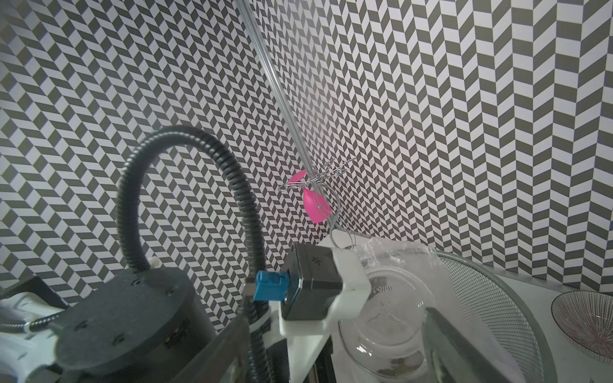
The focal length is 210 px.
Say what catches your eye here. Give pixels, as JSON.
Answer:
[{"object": "held jar", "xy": [391, 315]}, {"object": "mung beans", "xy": [398, 367]}, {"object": "striped bowl", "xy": [583, 318]}]

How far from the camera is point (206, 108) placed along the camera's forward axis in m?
0.685

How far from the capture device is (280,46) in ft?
2.287

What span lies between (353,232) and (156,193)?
2.220 ft

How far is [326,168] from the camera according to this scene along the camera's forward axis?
2.681ft

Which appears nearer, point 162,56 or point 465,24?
point 465,24

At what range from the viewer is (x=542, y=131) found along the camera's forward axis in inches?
12.89

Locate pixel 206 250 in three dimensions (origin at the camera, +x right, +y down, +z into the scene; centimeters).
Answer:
(-37.4, 16.4, 71.7)

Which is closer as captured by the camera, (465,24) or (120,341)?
(120,341)

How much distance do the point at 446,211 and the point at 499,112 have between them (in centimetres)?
22.5

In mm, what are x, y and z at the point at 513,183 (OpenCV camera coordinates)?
(352, -26, 385)

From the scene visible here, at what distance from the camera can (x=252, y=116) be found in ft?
2.573

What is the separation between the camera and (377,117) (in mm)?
534

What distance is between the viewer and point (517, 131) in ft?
1.151

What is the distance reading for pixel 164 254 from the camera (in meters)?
0.643

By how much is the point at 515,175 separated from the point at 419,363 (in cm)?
37.0

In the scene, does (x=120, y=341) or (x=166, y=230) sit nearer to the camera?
(x=120, y=341)

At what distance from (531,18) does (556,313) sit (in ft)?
1.584
